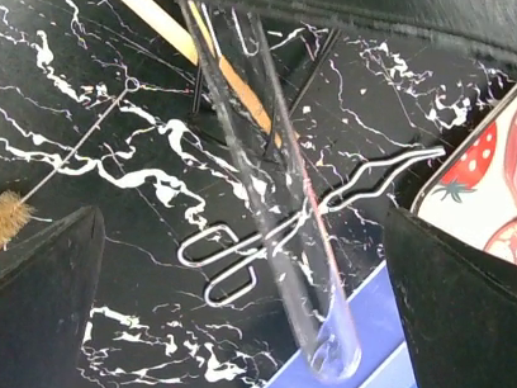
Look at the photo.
**How far left or right of the fingertips is the tan-bristled tube brush at (1, 218)? No need to be exact.**
left: 159 mm

**Estimate how far from the lens the tan-bristled tube brush at (1, 218) is. No need to be exact.**
324 mm

